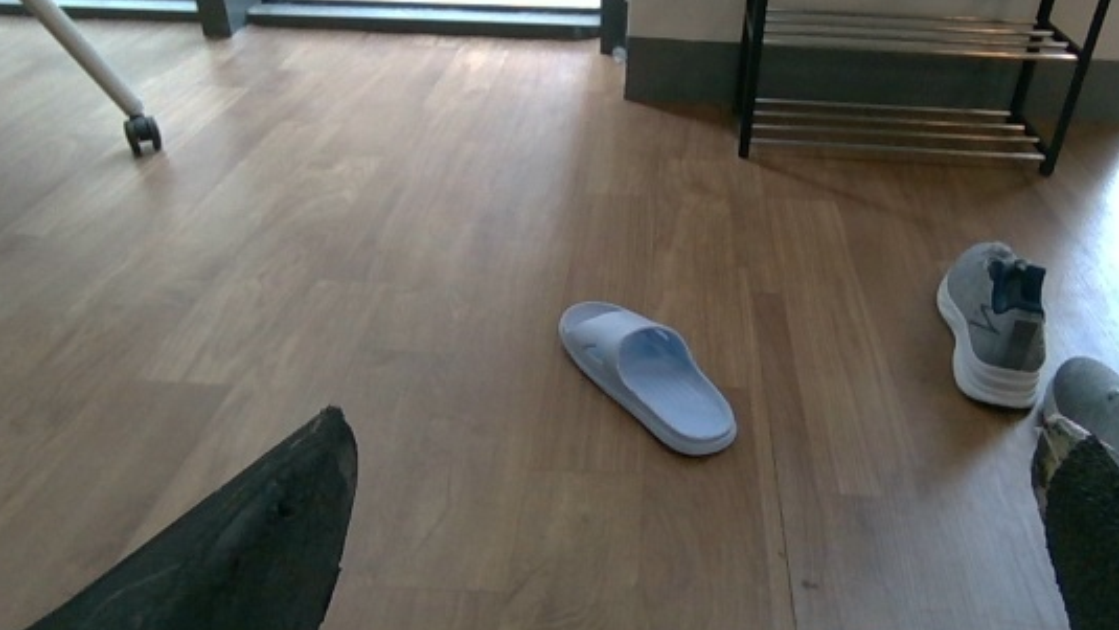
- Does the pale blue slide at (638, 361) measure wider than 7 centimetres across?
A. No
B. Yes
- B.
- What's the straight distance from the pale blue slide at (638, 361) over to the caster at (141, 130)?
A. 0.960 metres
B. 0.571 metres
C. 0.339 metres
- A.
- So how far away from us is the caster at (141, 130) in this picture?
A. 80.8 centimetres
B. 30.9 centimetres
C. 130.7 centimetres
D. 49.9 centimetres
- C.
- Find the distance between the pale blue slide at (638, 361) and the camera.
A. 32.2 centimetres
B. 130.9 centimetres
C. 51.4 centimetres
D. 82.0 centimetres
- D.
